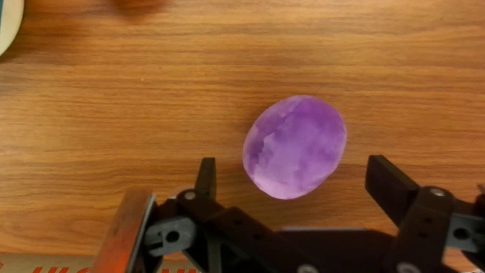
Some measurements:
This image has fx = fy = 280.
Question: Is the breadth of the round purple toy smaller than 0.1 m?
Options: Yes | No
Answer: Yes

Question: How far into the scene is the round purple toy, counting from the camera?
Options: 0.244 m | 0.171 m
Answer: 0.171 m

